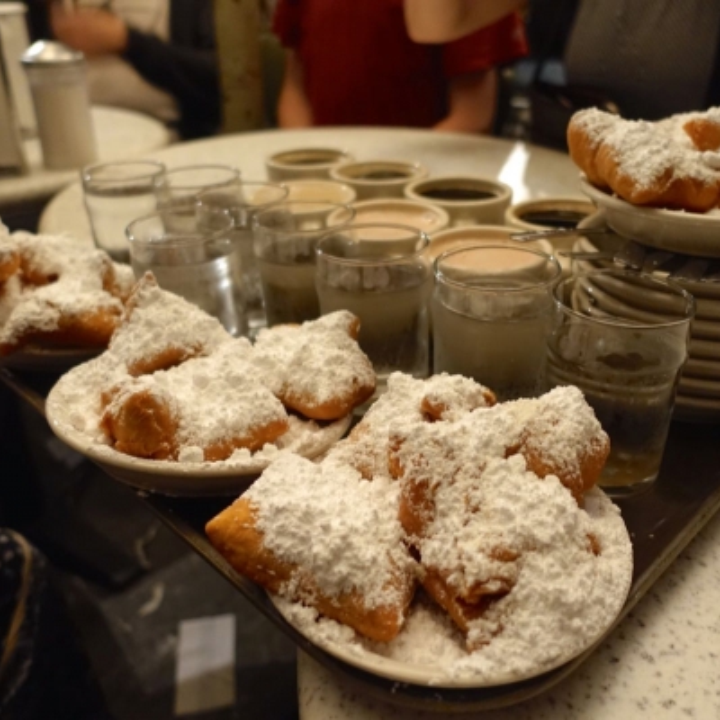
For this photo, is the pile of beignets at pixel (436, 513) or the drinking glass at pixel (623, 364) closer to the camera?
Answer: The pile of beignets.
Between the sugar-dusted pastry at pixel (708, 161) and the white ceramic cup at pixel (477, 238), what's closest to the camera?
Answer: The sugar-dusted pastry.
The surface at (108, 555) or the white oval plate at pixel (449, 632), farther from camera?
Answer: The surface at (108, 555).
Estimate depth: the surface at (207, 391).
Answer: Approx. 44.9 cm.
By how much does the camera's distance to the surface at (695, 416) exceed its distance to the surface at (591, 618)?
Answer: Approx. 16.2 cm.
